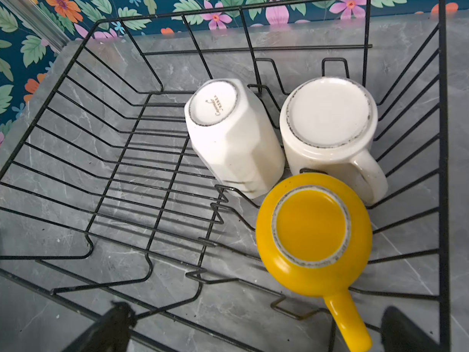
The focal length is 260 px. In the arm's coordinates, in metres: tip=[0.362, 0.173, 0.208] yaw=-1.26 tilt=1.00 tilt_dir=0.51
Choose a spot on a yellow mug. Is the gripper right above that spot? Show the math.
Yellow mug: pixel (314, 224)
Spot straight below the gripper: (308, 322)
Gap right in the image ≈ 0.024 m
Gap up in the image ≈ 0.051 m
Image right, in the arm's axes = (cos(yaw), sin(yaw)) = (cos(-1.26), sin(-1.26)) = (0.306, -0.952)
Image up, in the arm's axes = (-sin(yaw), cos(yaw)) = (0.952, 0.306)
Move = gap right · image right + gap up · image up = 0.024 · (0.306, -0.952) + 0.051 · (0.952, 0.306) = (0.056, -0.007) m
Goal = tip + move = (0.362, 0.173) + (0.056, -0.007) = (0.418, 0.166) m
Length of the move = √(0.056² + (-0.007)²) = 0.056 m
Lined up (within 0.02 m)? 0.056 ≥ 0.02, so no
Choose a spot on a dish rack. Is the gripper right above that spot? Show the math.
Dish rack: pixel (151, 207)
Spot straight below the gripper: (308, 322)
Gap right in the image ≈ -0.193 m
Gap up in the image ≈ 0.130 m
Image right, in the arm's axes = (cos(yaw), sin(yaw)) = (cos(-1.26), sin(-1.26)) = (0.306, -0.952)
Image up, in the arm's axes = (-sin(yaw), cos(yaw)) = (0.952, 0.306)
Move = gap right · image right + gap up · image up = -0.193 · (0.306, -0.952) + 0.130 · (0.952, 0.306) = (0.065, 0.224) m
Goal = tip + move = (0.362, 0.173) + (0.065, 0.224) = (0.427, 0.397) m
Length of the move = √(0.065² + 0.224²) = 0.233 m
Lined up (within 0.02 m)? 0.233 ≥ 0.02, so no
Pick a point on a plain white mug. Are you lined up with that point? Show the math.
Plain white mug: pixel (329, 110)
Spot straight below the gripper: (308, 322)
Gap right in the image ≈ 0.047 m
Gap up in the image ≈ 0.148 m
Image right, in the arm's axes = (cos(yaw), sin(yaw)) = (cos(-1.26), sin(-1.26)) = (0.306, -0.952)
Image up, in the arm's axes = (-sin(yaw), cos(yaw)) = (0.952, 0.306)
Move = gap right · image right + gap up · image up = 0.047 · (0.306, -0.952) + 0.148 · (0.952, 0.306) = (0.155, 0.001) m
Goal = tip + move = (0.362, 0.173) + (0.155, 0.001) = (0.517, 0.174) m
Length of the move = √(0.155² + 0.001²) = 0.155 m
Lined up (within 0.02 m)? 0.155 ≥ 0.02, so no
